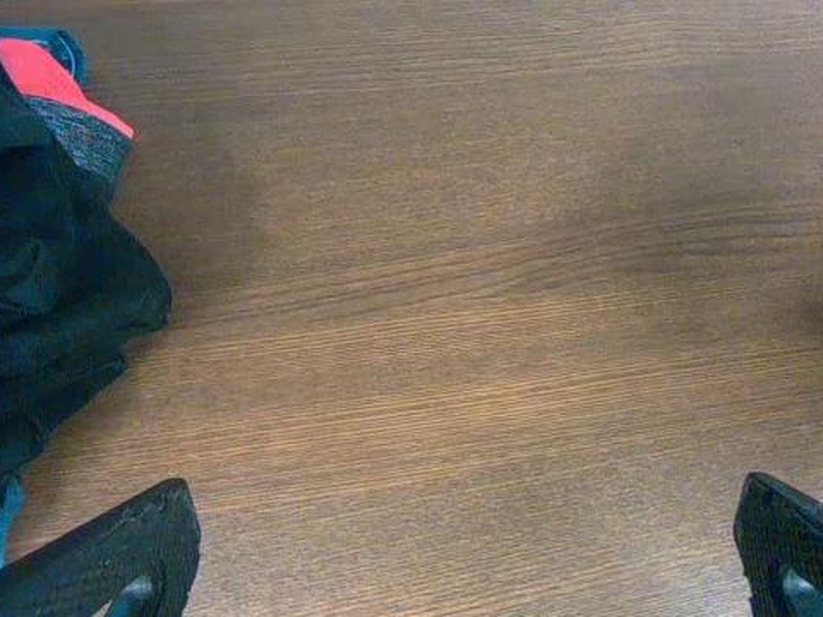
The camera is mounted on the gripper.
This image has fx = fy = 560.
> What side-to-side motion aligns the claw with the cloth at [45, 288] (mm)? Return JSON. Positive means right.
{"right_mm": -180}
> Compute the distance along the gripper's forward axis from the finger tips to the cloth at [45, 288]. Answer in mm. Return JSON.
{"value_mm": 142}
